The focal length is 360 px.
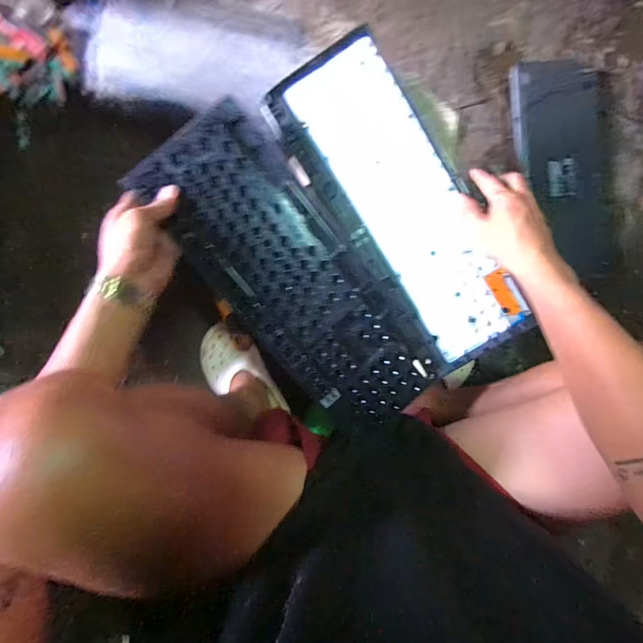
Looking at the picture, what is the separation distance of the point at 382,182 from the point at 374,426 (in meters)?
0.33

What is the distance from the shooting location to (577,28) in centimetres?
72.8

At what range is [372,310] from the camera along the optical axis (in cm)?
47.2

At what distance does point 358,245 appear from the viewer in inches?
18.40

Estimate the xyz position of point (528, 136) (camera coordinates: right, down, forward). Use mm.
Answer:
(402, -358, 689)

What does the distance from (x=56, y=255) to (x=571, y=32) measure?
1.21 m

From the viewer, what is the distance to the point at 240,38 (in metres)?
0.70

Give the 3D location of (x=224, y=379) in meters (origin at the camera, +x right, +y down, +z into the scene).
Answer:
(-0.179, 0.108, 0.655)

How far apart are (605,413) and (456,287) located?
220mm

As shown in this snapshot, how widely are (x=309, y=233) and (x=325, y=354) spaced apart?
0.15 meters

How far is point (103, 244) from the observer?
0.37m

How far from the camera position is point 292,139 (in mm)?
482

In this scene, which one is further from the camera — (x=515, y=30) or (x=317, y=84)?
(x=515, y=30)

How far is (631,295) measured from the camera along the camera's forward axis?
0.79m

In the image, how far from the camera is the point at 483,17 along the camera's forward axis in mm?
701

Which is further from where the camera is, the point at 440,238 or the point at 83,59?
the point at 83,59

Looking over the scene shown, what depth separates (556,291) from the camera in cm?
36.4

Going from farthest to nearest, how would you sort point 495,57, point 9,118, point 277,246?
point 495,57
point 9,118
point 277,246

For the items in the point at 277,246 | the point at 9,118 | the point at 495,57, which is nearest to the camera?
the point at 277,246

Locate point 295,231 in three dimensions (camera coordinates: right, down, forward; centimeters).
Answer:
(-3.2, -11.2, 44.2)

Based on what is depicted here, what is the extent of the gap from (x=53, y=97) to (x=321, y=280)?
0.65m

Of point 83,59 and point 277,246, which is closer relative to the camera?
point 277,246

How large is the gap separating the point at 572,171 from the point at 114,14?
92.7 centimetres
